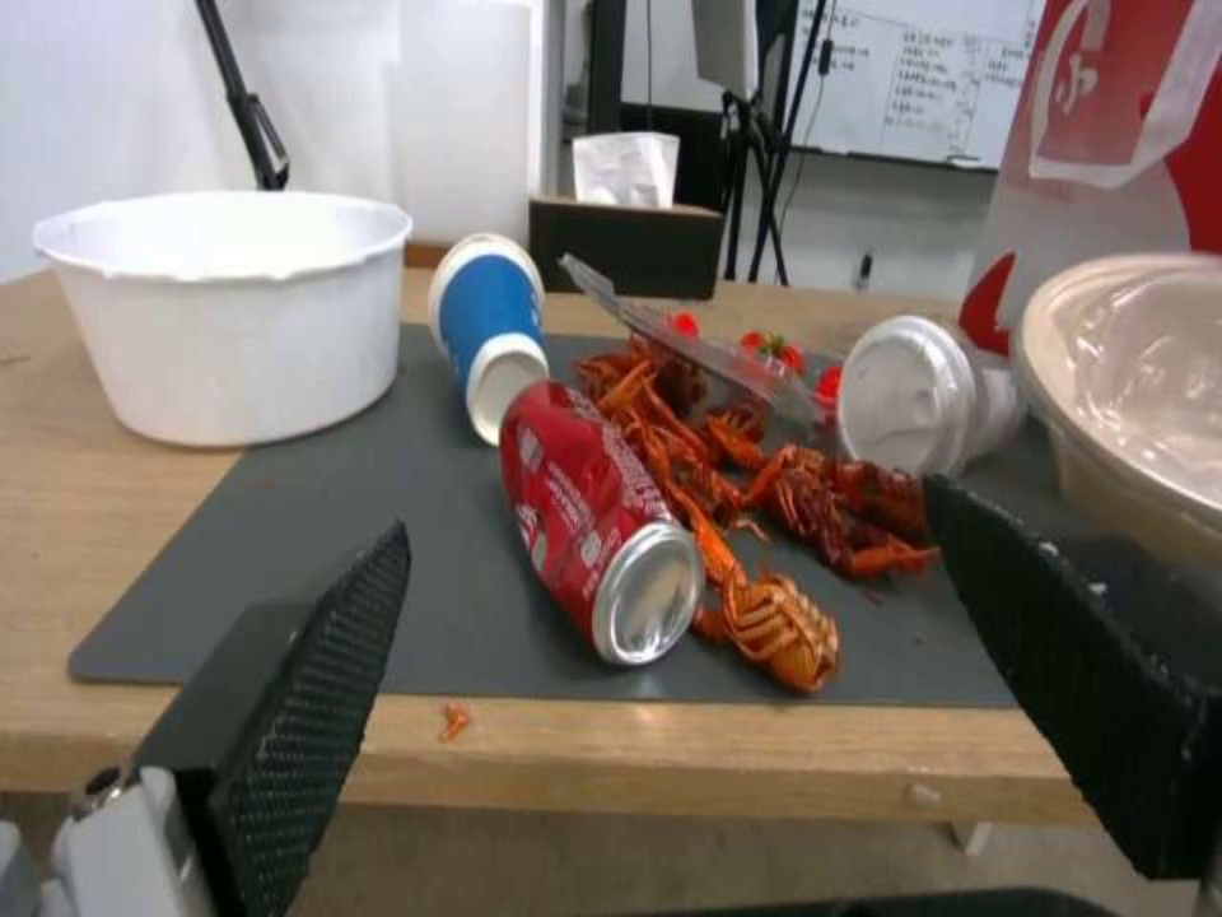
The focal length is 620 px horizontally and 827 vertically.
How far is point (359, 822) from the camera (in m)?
1.114
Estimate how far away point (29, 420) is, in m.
0.407
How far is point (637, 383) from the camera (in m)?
0.439
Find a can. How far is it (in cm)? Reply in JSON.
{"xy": [609, 549], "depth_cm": 25.7}
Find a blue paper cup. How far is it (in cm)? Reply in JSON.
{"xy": [485, 291], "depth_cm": 43.6}
